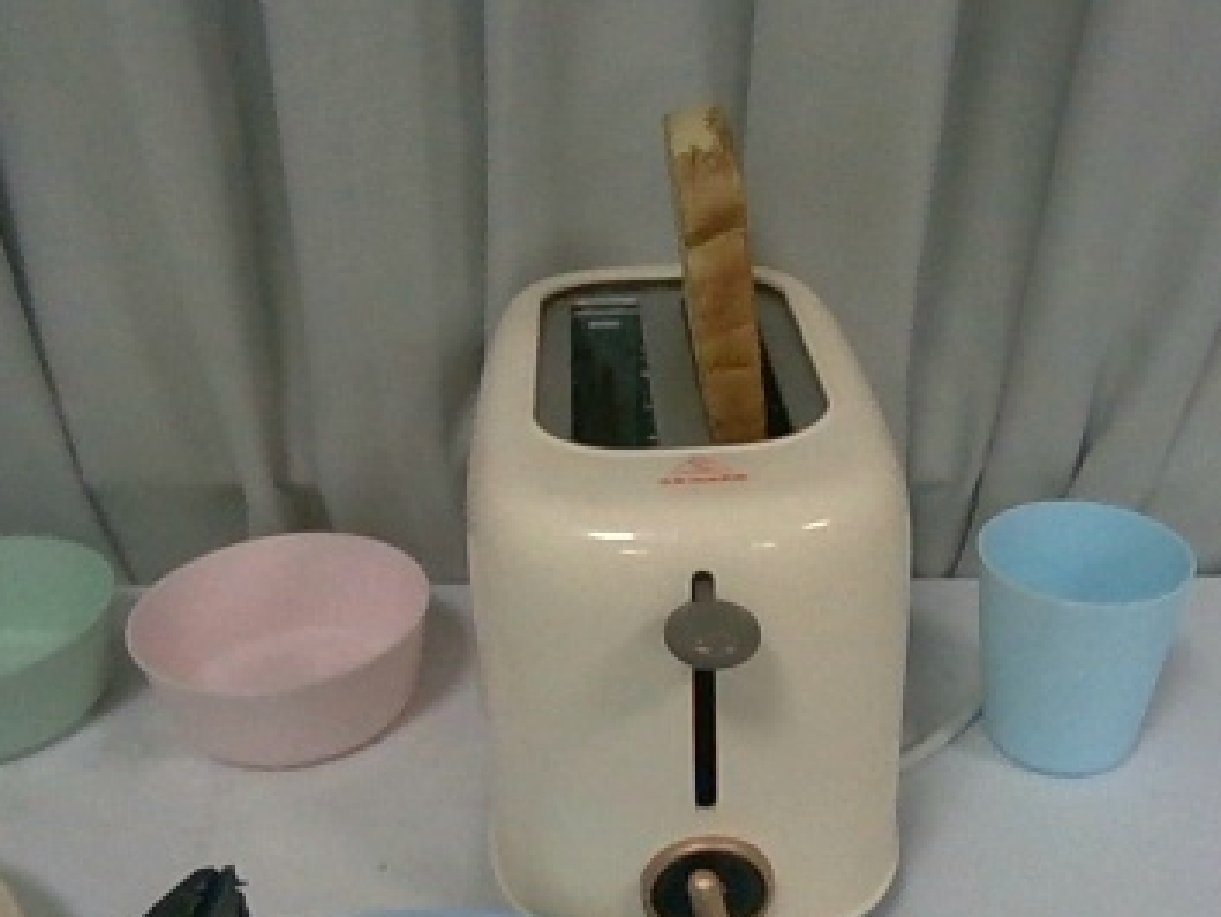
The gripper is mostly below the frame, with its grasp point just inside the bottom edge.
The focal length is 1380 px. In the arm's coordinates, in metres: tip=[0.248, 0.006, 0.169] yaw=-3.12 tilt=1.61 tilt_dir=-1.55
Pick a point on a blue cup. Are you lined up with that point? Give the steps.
Blue cup: pixel (1101, 655)
Spot straight below the gripper: below the picture
Offset right in the picture ≈ 0.144 m
Offset up in the picture ≈ 0.328 m
Picture right, in the arm's axes = (cos(yaw), sin(yaw)) = (cos(-3.12), sin(-3.12)) = (-1.000, -0.022)
Picture up, in the arm's axes = (-sin(yaw), cos(yaw)) = (0.022, -1.000)
Move = offset right · picture right + offset up · picture up = 0.144 · (-1.000, -0.022) + 0.328 · (0.022, -1.000) = (-0.137, -0.331) m
Target = tip + move = (0.248, 0.006) + (-0.137, -0.331) = (0.111, -0.325) m
Length of the move = √((-0.137)² + (-0.331)²) = 0.358 m
Lined up (within 0.02 m)? 0.358 ≥ 0.02, so no
